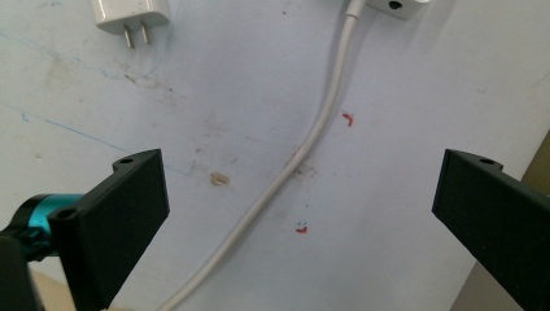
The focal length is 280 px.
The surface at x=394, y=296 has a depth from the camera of 23.8 centimetres.
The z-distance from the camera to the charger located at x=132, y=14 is 18.7 centimetres.
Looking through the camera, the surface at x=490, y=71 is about 21.1 centimetres away.
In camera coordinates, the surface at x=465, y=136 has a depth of 21.8 centimetres.
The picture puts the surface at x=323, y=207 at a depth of 22.9 centimetres.
